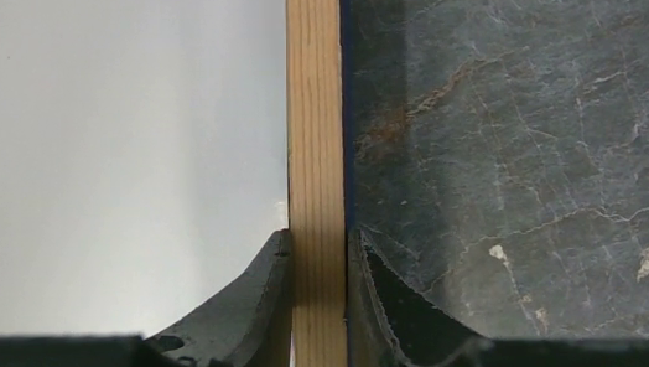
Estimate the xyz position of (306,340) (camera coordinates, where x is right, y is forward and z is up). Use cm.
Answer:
(-0.4, 13.3, -3.9)

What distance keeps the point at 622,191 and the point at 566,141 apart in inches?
0.94

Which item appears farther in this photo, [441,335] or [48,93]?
[48,93]

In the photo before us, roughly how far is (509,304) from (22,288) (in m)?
0.18

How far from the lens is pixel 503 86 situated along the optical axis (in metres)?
0.18

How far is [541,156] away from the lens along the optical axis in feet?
0.58

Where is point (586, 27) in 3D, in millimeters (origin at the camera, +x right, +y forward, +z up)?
(86, 174, 51)

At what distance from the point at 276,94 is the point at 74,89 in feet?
0.25

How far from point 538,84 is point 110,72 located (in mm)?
149

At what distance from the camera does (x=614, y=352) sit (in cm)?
3.3

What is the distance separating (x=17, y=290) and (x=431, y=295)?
154 mm

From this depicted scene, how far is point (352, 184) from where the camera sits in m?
0.18

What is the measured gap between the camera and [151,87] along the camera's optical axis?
0.629 ft

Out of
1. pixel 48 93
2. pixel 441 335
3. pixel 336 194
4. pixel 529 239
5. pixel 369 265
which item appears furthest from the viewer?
pixel 48 93

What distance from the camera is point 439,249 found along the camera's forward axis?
0.18m

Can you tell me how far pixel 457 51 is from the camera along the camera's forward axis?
17.9cm

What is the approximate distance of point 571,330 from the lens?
0.17 meters

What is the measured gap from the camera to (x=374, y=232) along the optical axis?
18.3cm

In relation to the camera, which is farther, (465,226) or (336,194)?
(465,226)

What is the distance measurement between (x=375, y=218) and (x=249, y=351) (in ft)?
0.39

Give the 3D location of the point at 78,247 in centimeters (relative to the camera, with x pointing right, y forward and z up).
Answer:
(-9.0, 19.7, -2.4)

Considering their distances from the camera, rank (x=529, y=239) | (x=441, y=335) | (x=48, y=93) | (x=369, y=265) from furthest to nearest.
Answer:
(x=48, y=93)
(x=529, y=239)
(x=369, y=265)
(x=441, y=335)

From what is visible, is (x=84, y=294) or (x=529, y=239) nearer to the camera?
(x=529, y=239)
